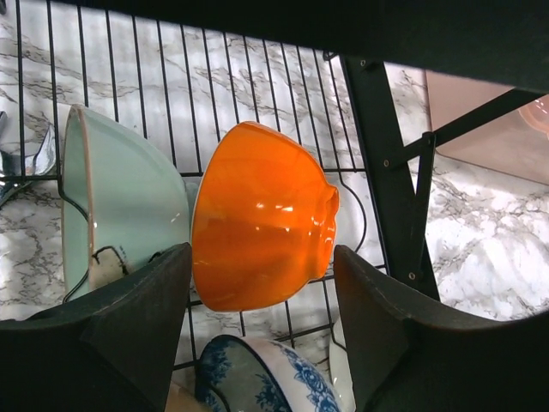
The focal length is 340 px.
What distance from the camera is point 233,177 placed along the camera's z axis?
16.3cm

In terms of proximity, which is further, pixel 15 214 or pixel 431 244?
pixel 431 244

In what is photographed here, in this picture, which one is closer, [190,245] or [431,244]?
[190,245]

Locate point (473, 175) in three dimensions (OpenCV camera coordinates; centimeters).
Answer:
(24.8, -4.4, 42.1)

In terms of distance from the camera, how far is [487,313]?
37.6cm

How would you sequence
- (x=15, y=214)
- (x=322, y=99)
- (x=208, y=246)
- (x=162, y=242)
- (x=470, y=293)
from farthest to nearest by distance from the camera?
(x=470, y=293) → (x=322, y=99) → (x=15, y=214) → (x=208, y=246) → (x=162, y=242)

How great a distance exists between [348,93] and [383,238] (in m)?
0.146

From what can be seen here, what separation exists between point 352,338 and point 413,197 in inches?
7.26

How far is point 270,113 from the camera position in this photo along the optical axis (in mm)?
311

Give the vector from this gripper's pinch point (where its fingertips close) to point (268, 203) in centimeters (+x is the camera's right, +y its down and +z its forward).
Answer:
(0.2, -2.2, 1.5)

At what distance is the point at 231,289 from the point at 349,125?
241 millimetres

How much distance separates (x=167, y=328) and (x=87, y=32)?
251 millimetres

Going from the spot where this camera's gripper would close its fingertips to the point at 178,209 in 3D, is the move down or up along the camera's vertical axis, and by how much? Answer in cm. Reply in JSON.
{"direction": "up", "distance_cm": 1.9}

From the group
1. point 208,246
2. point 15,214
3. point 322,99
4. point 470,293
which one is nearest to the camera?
point 208,246

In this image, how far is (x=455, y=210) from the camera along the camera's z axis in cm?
39.1

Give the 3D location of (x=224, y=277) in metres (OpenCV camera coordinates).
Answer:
(-0.026, 0.033, 0.167)

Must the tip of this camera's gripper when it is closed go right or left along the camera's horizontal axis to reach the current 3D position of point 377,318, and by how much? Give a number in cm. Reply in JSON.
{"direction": "right", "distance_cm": 3.2}

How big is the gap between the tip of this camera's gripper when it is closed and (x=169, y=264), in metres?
0.044

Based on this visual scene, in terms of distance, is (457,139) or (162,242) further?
(457,139)

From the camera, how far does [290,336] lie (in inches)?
10.65

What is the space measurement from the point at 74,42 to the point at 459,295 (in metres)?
0.429

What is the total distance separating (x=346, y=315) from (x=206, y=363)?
0.431ft

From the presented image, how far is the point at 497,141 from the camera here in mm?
337

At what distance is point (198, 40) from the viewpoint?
0.971 feet

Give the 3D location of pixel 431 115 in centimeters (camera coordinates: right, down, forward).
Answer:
(18.4, -11.4, 40.1)

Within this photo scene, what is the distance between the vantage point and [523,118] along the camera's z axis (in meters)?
0.293

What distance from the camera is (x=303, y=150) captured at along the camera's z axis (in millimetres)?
198
